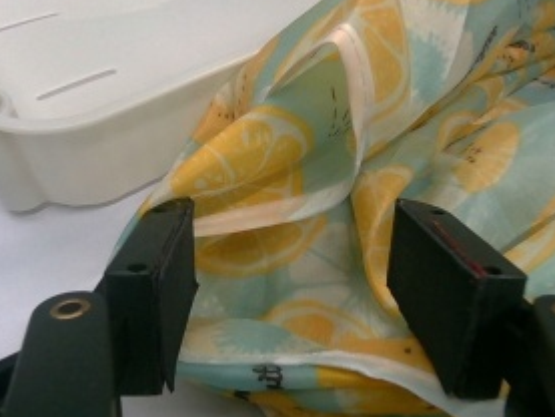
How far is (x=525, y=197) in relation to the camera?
12.1 centimetres

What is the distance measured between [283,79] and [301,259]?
0.05 meters

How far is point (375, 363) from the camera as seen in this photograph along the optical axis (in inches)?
3.00

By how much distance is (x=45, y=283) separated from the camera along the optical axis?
4.78 inches

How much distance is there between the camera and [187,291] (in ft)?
0.27

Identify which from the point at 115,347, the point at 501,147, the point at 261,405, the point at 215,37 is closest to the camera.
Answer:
the point at 115,347

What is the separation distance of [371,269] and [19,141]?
0.323 feet

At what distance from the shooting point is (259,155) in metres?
0.10

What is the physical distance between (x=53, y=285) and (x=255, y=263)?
5.9 cm

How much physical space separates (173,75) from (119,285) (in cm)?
14.5

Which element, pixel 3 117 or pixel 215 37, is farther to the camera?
pixel 215 37

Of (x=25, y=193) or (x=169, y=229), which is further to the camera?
(x=25, y=193)

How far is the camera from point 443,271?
0.245 feet

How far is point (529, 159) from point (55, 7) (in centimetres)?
22.9

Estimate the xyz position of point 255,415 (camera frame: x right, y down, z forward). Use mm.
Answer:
(-5, 51, 105)

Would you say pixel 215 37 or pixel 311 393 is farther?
pixel 215 37

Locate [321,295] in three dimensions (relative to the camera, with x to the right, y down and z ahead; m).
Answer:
(0.012, 0.024, 0.121)

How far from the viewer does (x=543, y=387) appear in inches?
2.28

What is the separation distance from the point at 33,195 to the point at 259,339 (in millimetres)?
90

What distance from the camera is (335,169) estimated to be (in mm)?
104

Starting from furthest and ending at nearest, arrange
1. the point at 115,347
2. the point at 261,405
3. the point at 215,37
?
the point at 215,37, the point at 261,405, the point at 115,347

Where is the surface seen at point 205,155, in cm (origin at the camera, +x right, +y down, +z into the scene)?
(-1.4, -1.0, 8.5)

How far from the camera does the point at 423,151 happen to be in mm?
134
